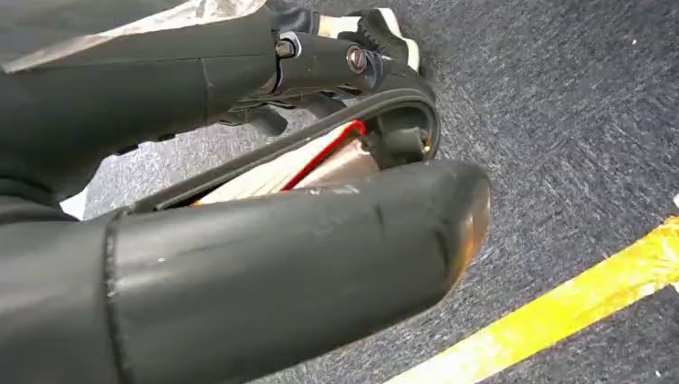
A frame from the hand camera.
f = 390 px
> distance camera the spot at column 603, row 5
633mm
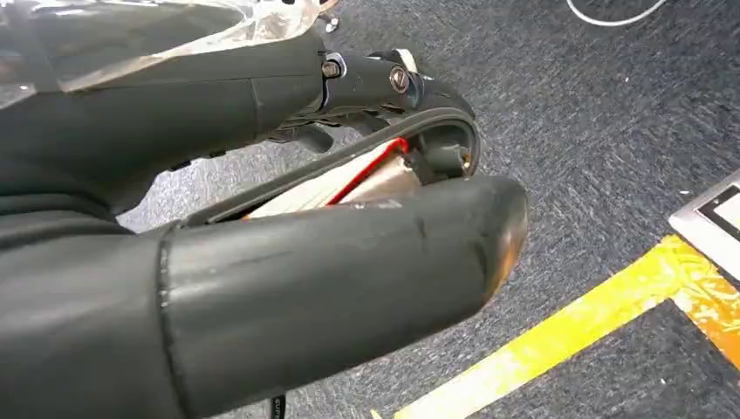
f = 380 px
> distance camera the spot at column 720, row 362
418mm
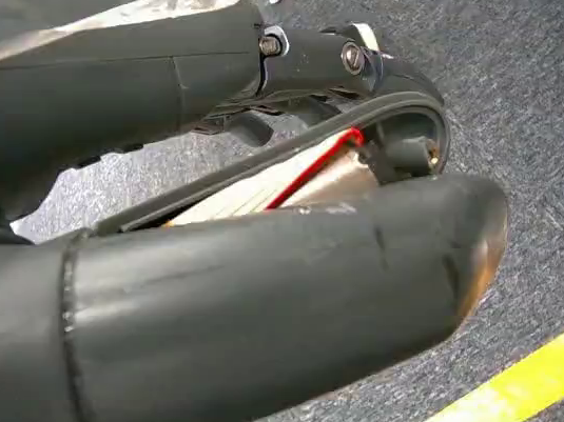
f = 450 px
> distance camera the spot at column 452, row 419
527mm
